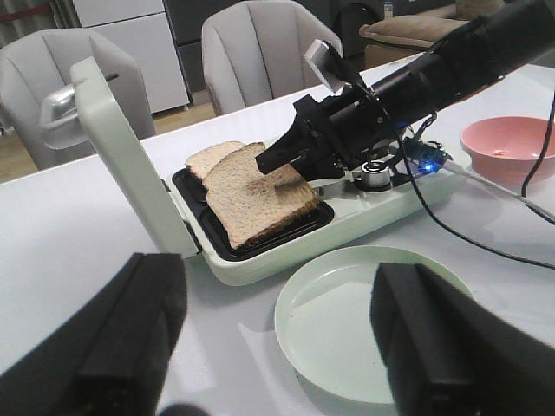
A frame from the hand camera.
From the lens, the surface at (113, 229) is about 0.619m away.
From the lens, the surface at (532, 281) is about 0.422m away.
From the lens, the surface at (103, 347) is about 0.074m away.
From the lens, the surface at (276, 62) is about 1.451m away.
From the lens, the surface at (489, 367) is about 0.072m away.
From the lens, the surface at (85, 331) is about 0.078m away.
